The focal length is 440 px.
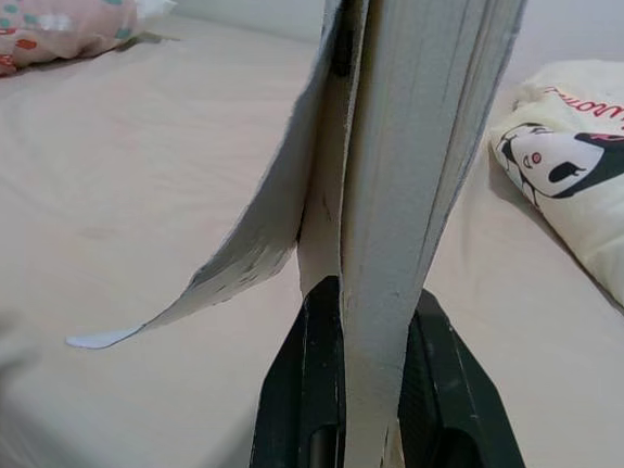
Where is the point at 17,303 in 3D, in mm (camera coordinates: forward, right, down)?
(294, -193, 46)

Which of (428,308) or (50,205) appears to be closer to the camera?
(428,308)

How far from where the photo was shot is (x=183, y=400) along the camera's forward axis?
239 millimetres

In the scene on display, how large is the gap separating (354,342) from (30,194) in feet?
1.390

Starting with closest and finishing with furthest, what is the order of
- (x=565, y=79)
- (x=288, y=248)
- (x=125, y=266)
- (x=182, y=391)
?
(x=288, y=248), (x=182, y=391), (x=125, y=266), (x=565, y=79)

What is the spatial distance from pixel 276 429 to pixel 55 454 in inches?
8.68

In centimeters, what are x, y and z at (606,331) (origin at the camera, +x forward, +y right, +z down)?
(27.7, 18.6, 6.2)

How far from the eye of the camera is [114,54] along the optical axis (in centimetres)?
78.9

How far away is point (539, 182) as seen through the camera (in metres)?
0.370

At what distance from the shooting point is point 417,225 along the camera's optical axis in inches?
2.73

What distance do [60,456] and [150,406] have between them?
4.7cm

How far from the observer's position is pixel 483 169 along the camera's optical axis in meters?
0.475

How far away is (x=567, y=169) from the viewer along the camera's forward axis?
346 mm

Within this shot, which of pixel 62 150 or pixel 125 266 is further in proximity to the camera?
pixel 62 150

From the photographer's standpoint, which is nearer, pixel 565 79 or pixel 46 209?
pixel 46 209

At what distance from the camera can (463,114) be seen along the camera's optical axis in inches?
2.53

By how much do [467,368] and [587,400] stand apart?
0.213 metres

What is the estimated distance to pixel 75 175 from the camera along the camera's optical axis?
0.437m

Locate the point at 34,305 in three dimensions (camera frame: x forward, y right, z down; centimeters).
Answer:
(29.3, -18.2, 4.7)

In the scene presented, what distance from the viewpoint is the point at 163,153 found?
483 millimetres

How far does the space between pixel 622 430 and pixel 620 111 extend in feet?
1.296

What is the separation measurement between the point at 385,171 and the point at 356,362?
0.035 meters

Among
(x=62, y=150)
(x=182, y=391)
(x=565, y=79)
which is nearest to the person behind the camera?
(x=182, y=391)
